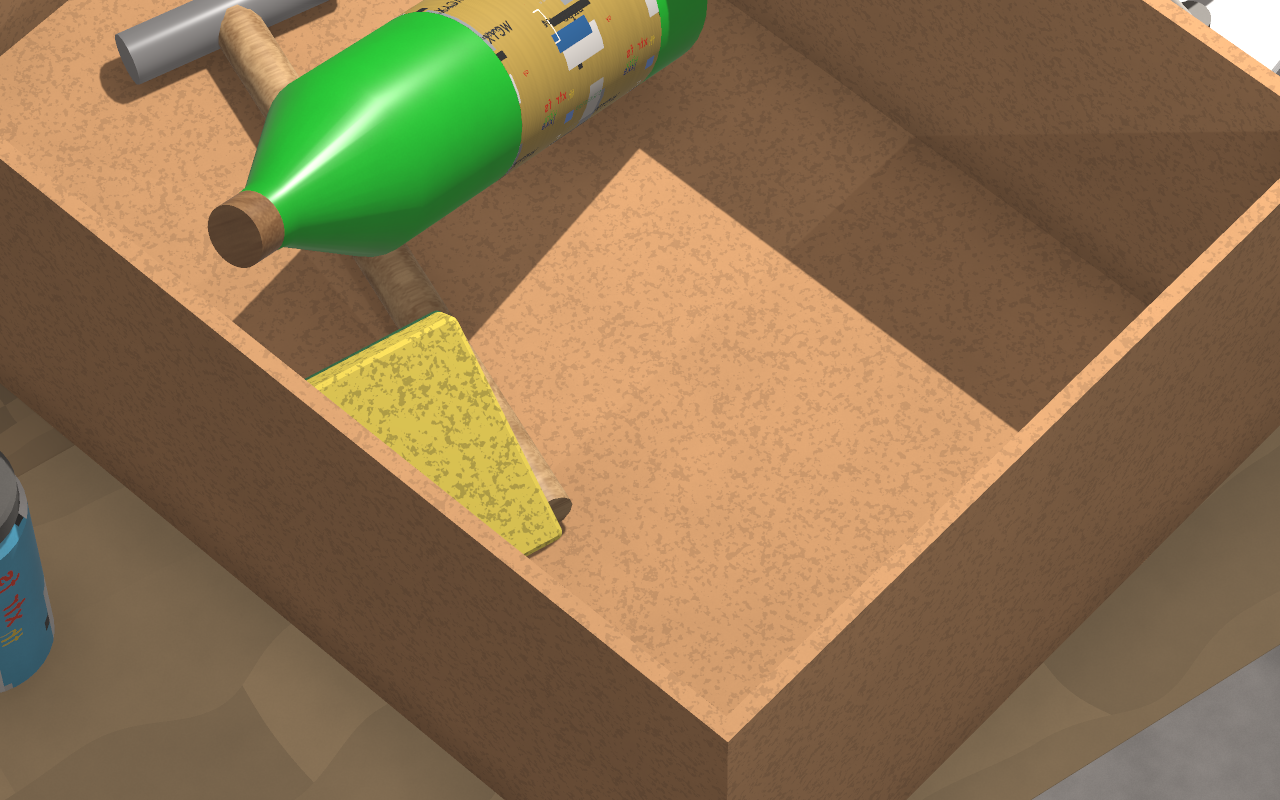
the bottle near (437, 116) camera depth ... 7.1 feet
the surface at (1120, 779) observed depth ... 10.3 feet
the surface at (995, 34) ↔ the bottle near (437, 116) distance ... 0.9 feet
